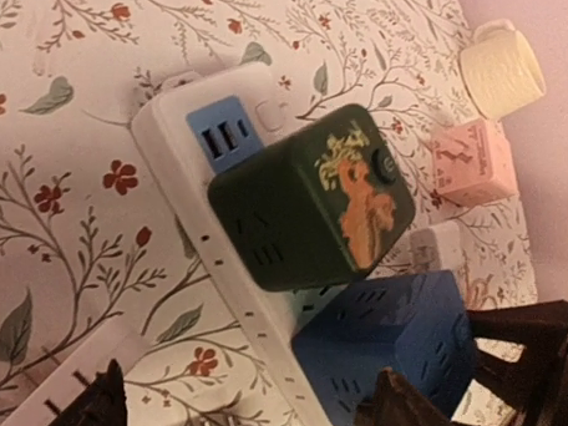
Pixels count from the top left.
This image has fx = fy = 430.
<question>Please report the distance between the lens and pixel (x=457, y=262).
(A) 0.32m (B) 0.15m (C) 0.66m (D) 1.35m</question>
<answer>(A) 0.32m</answer>
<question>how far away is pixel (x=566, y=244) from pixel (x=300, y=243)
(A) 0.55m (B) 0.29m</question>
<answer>(A) 0.55m</answer>
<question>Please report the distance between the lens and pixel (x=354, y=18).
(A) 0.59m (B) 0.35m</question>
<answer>(B) 0.35m</answer>
